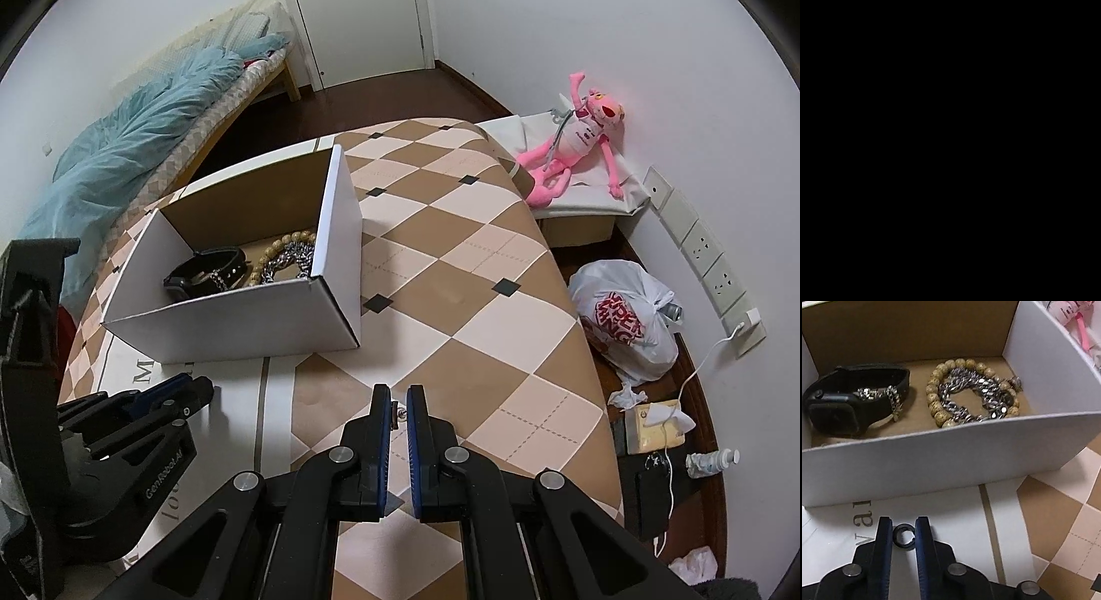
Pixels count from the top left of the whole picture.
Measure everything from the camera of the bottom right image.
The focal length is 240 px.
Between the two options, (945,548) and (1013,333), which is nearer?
(945,548)

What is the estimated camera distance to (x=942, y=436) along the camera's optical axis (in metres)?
0.083

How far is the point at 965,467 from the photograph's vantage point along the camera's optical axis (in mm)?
116

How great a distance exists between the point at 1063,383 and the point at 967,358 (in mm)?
91

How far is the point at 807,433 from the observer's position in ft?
0.442

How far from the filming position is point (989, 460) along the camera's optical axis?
0.115 m

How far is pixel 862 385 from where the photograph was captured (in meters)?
0.164

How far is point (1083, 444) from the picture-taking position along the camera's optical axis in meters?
0.129

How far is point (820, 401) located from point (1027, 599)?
0.143 meters

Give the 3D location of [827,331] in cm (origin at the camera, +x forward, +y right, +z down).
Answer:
(14.0, -8.5, -8.9)

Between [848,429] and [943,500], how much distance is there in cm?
7.6

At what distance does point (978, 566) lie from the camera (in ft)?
0.409

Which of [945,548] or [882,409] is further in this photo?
[882,409]

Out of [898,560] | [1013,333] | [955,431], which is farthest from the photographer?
[1013,333]

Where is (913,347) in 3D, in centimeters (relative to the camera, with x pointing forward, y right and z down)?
(17.7, -2.8, -8.3)

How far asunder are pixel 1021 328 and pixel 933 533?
0.164m

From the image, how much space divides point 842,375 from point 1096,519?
0.702ft

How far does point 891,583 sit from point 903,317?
0.175 m

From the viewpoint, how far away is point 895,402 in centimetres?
15.1

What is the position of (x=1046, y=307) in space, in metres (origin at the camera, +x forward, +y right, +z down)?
(0.668, 0.354, -0.483)

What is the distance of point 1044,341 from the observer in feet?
0.484

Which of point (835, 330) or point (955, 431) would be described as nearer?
point (955, 431)

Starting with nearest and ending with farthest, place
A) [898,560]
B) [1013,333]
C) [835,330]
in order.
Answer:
[898,560] → [835,330] → [1013,333]
